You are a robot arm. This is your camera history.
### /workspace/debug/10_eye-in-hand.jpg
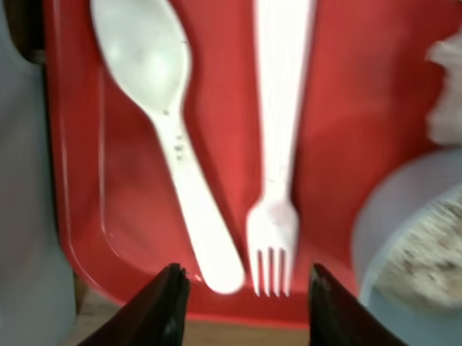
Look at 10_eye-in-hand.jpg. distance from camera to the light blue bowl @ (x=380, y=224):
14.5 centimetres.
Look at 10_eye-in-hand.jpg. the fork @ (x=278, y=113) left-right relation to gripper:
Right.
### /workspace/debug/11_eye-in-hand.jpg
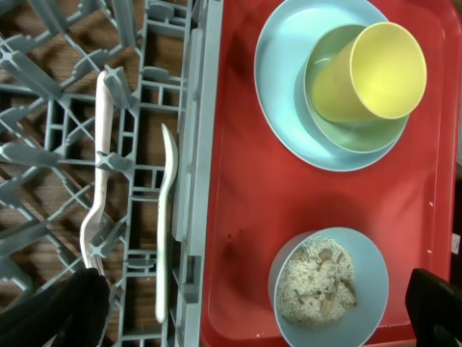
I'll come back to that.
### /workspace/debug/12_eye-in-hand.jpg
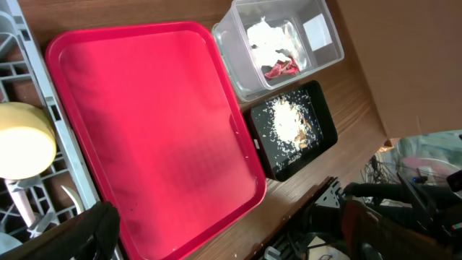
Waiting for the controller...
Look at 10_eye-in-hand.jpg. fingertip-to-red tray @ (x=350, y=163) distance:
9.1 centimetres.
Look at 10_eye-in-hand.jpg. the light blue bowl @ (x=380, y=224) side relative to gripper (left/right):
Right.
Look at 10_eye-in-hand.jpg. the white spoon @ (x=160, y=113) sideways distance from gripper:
Left: 3.8 centimetres.
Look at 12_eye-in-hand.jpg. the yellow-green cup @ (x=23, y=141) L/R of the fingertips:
Left.
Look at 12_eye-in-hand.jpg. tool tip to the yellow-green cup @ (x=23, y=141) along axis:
13.3 centimetres.
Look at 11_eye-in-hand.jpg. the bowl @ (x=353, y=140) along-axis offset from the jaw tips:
21.9 centimetres.
